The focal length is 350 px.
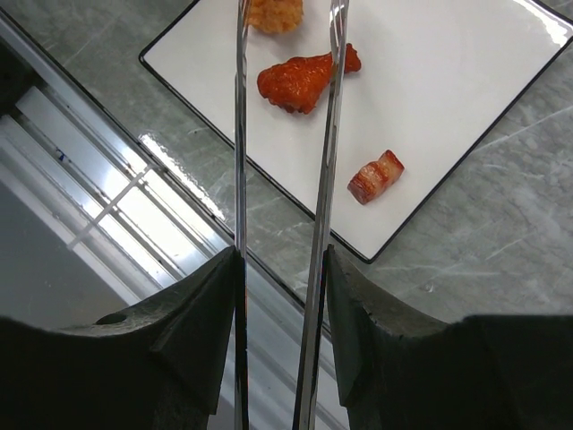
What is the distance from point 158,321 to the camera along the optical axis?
0.242ft

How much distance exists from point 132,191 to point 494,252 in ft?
0.915

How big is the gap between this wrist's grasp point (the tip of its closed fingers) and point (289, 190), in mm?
108

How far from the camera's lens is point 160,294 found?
96mm

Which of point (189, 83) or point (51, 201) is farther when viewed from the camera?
point (51, 201)

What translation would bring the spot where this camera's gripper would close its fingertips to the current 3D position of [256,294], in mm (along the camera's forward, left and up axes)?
(118, 23, -43)

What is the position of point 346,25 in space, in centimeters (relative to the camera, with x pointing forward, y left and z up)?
(25.1, -3.8, 13.4)

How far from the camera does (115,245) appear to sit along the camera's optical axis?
0.876 ft

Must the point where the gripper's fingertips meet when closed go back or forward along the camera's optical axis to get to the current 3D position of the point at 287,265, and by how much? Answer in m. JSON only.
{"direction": "forward", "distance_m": 0.119}

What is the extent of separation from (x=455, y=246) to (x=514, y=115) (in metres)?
0.109

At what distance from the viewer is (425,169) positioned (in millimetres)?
250

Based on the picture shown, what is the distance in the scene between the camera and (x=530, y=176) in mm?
264

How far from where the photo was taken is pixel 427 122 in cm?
25.1

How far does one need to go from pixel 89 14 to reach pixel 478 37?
28.6cm

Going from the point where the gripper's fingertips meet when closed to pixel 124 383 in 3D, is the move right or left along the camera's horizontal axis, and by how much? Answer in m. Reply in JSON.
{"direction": "left", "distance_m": 0.022}

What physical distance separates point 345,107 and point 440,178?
85 mm

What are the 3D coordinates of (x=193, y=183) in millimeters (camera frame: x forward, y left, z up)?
(267, 75, 23)

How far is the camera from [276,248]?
268mm

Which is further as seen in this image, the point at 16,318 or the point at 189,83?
the point at 16,318

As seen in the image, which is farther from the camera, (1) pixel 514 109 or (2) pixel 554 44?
(1) pixel 514 109

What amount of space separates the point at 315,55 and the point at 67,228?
227mm

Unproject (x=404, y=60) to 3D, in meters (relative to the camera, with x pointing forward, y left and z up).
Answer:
(0.251, -0.080, 0.109)

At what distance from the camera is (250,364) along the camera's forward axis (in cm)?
26.9

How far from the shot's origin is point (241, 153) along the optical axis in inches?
9.95
